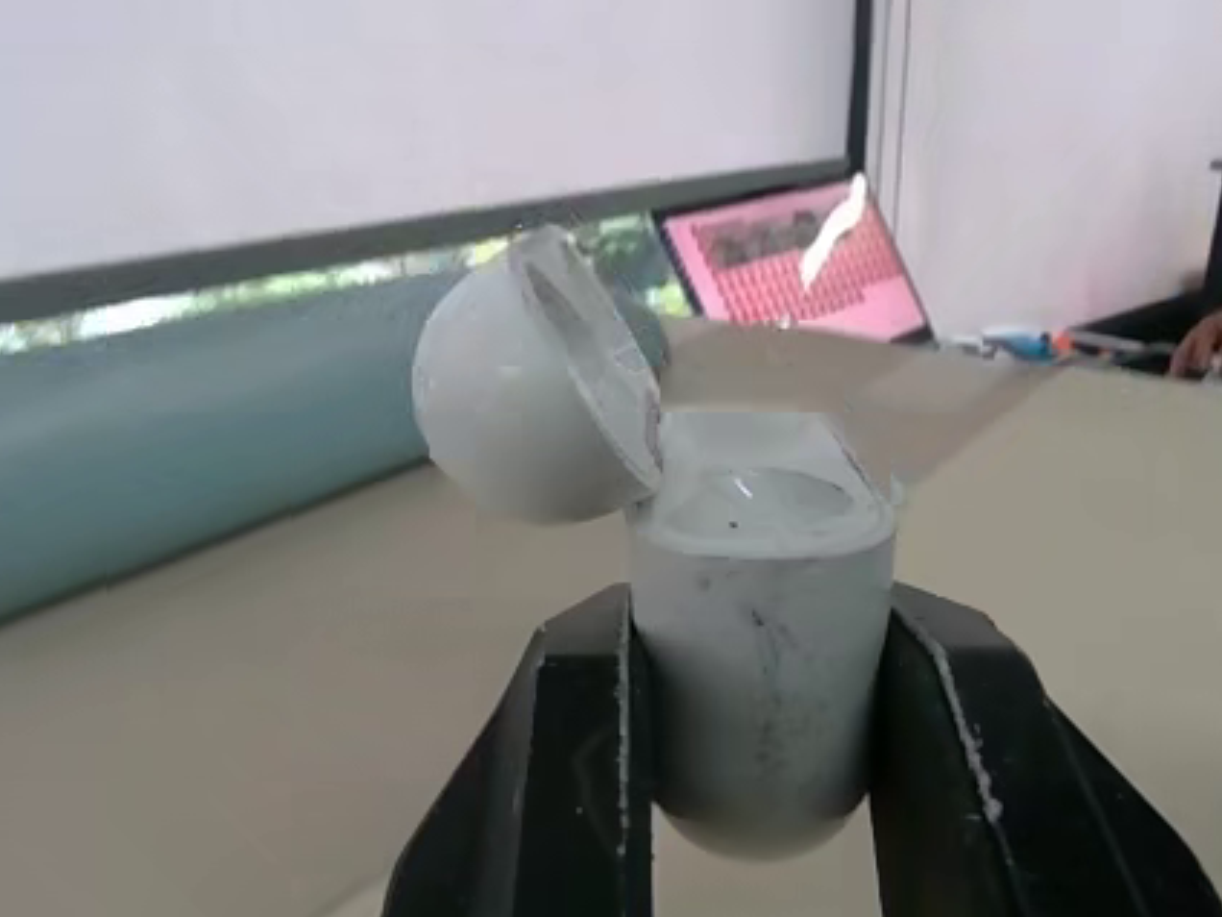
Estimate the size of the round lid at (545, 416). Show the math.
Actual span: about 1.9 cm
Opposite edges: (460, 282), (605, 511)
Apparent span = sqrt((605 - 460)^2 + (511 - 282)^2) = 271 px
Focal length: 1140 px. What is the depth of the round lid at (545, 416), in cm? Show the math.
Distance from the camera = focal length * actual span / apparent span = 1140 * 1.9 / 271 = 8.0 cm
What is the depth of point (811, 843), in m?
0.088
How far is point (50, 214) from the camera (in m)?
0.697
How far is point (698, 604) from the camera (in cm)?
7.9
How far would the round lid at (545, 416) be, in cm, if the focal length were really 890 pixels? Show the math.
Distance from the camera = focal length * actual span / apparent span = 890 * 1.9 / 271 = 6.2 cm
